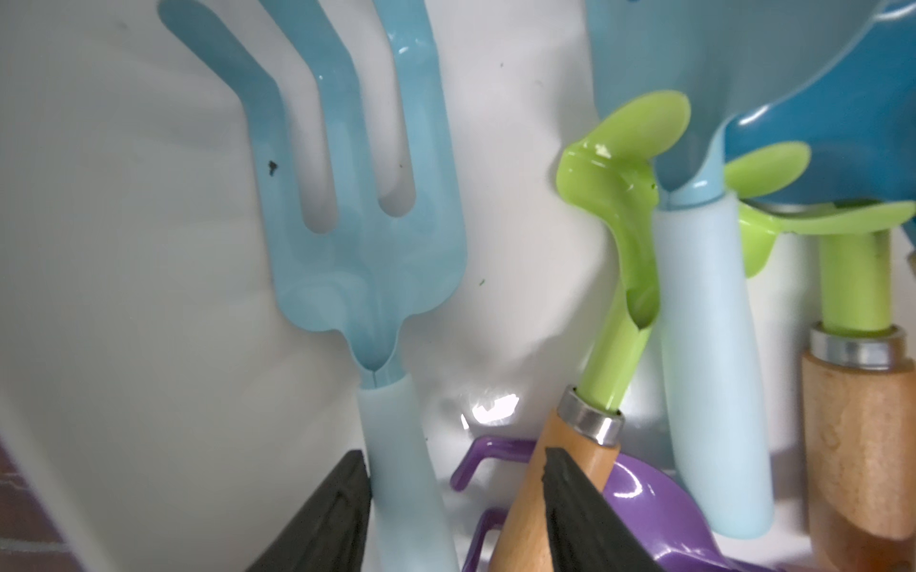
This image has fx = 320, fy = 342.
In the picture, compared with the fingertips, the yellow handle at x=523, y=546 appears lower.
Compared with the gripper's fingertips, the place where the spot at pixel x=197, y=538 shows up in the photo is lower.
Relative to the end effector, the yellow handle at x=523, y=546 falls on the right.
